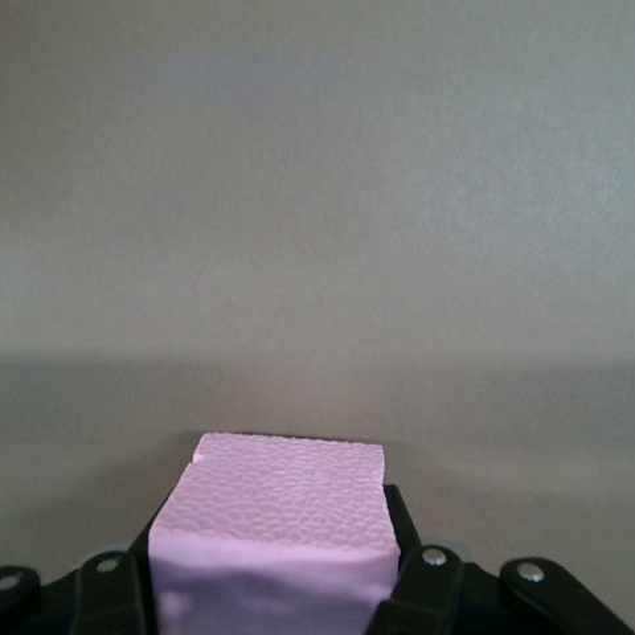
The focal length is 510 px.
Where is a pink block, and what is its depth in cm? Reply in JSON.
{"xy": [273, 539], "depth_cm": 11.1}
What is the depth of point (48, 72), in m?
0.174
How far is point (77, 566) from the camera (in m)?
0.187
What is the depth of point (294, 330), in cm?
18.0
